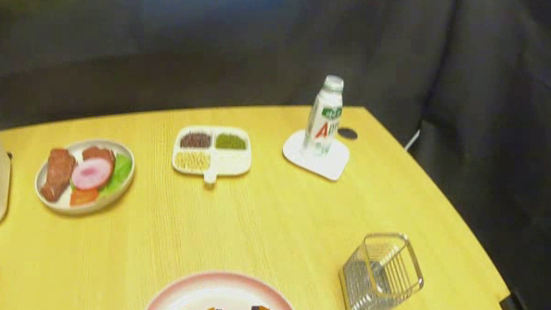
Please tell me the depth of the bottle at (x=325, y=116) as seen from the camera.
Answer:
24.2 inches
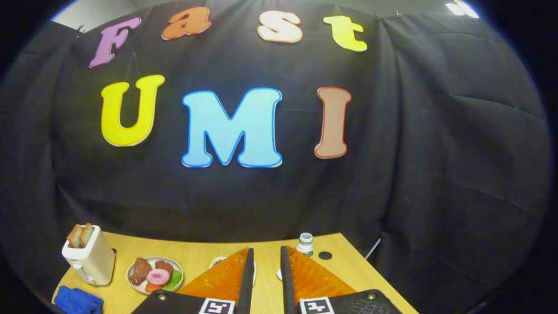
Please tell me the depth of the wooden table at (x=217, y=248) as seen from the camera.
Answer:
26.3 inches
